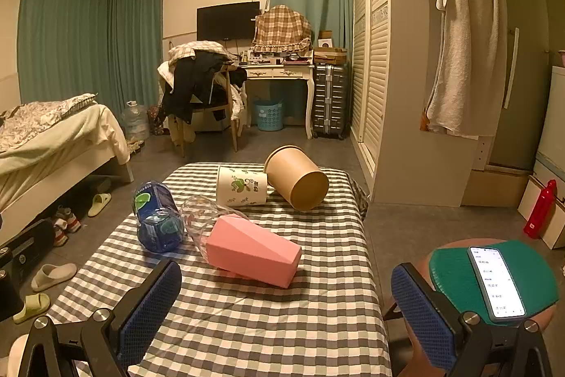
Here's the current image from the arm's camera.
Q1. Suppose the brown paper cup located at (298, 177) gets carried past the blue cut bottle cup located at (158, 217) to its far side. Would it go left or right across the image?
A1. left

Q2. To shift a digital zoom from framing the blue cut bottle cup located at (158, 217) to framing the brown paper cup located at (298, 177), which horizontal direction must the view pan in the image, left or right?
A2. right

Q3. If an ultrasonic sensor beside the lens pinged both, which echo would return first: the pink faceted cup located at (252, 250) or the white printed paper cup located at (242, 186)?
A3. the pink faceted cup

